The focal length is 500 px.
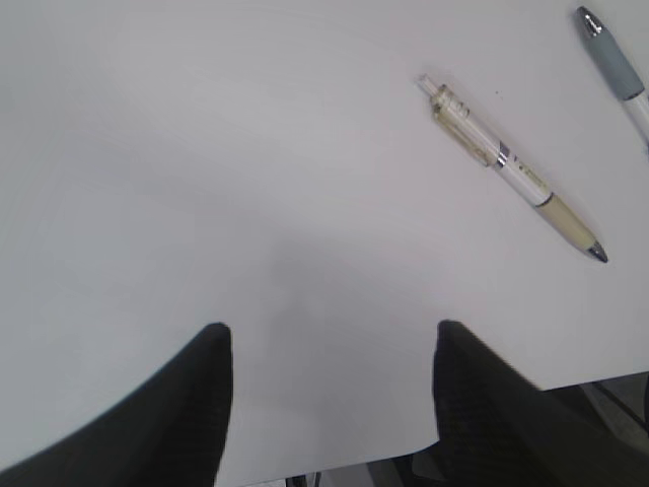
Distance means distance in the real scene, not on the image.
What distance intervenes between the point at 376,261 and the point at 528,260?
9.0cm

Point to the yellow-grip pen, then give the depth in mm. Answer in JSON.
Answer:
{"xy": [512, 170], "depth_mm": 271}

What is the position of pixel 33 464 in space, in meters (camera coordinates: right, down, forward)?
(-0.038, 0.031, 0.066)

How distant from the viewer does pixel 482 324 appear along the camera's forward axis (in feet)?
0.960

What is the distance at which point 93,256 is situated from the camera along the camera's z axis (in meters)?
0.256

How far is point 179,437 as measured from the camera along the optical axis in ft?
0.273

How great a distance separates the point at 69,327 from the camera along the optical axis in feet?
0.852

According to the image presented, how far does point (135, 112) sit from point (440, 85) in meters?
0.156

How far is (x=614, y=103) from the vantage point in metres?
0.282

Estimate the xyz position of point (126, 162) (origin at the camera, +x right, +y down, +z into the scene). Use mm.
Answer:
(-99, -32, 251)

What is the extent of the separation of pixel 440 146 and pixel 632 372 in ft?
0.622

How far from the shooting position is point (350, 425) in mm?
291

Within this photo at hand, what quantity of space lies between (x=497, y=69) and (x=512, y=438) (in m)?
0.235

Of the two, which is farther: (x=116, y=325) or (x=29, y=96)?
(x=116, y=325)

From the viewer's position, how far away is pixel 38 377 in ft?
0.858

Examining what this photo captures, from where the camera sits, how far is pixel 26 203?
24.7 cm

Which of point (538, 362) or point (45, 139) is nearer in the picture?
point (45, 139)

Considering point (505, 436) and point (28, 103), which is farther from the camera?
point (28, 103)
